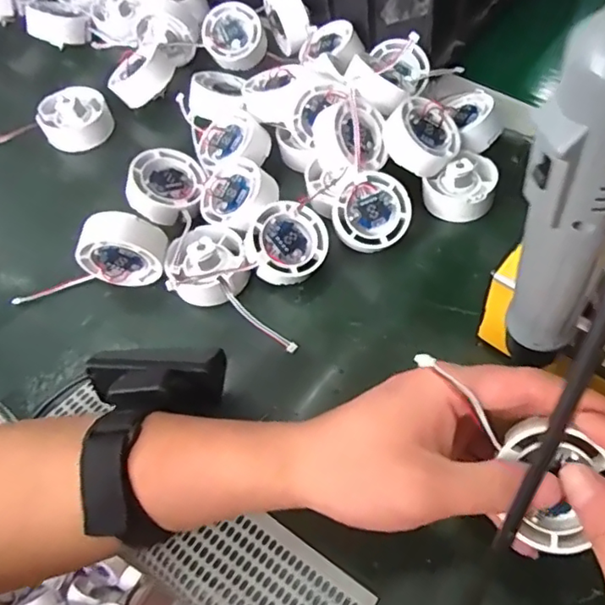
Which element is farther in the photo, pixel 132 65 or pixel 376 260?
pixel 132 65

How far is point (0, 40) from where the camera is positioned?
62.7 cm

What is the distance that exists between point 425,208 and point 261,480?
0.243 meters

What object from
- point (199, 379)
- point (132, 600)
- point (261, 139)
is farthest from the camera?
point (132, 600)

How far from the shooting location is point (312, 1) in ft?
1.768

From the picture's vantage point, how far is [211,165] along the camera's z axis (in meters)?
0.442

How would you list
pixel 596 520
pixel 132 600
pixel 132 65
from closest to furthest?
pixel 596 520
pixel 132 65
pixel 132 600

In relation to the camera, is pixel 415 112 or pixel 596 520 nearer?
pixel 596 520

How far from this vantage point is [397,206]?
392 millimetres

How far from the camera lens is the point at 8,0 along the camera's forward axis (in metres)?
0.603

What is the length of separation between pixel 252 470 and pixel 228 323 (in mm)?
159

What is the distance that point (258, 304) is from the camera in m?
0.405

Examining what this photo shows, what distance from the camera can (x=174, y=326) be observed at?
407mm

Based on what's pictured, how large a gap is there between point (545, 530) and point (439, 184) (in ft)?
0.841

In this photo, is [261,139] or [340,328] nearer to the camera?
[340,328]

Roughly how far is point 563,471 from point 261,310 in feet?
0.759

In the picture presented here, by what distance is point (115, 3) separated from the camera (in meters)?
0.568

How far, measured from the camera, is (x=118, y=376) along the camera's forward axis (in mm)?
325

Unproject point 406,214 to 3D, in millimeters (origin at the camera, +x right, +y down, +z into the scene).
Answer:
(76, -63, 393)

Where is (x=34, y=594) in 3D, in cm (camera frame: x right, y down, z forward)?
(-35.5, 39.3, 81.8)

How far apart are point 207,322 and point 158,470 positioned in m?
0.149

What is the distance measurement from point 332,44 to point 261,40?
7.1cm

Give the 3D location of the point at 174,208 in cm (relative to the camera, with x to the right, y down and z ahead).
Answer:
(-9.1, -7.0, 42.7)
